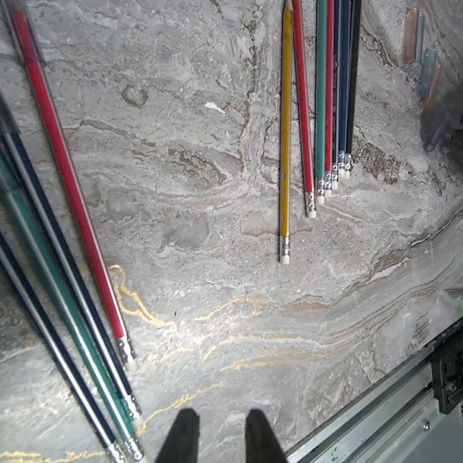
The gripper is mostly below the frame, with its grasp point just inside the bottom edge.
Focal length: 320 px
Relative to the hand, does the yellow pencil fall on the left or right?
right

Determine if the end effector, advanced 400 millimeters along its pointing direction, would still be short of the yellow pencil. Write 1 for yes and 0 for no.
0

